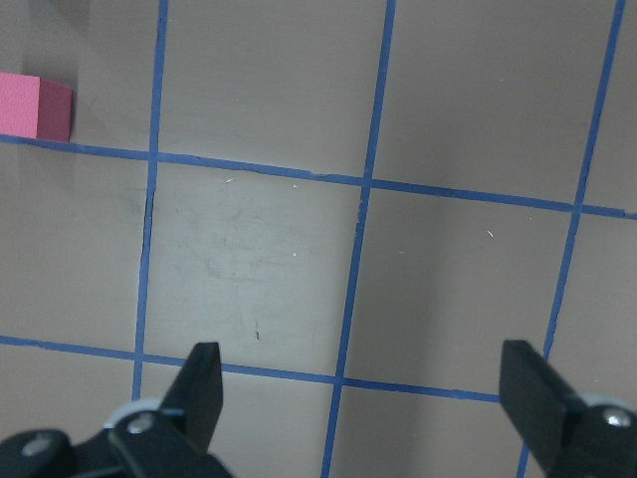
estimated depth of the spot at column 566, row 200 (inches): 20.7
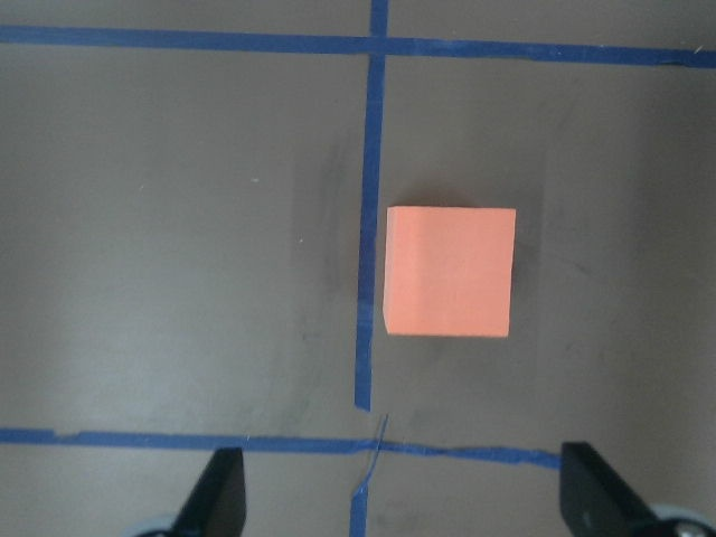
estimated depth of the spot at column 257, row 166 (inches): 11.9
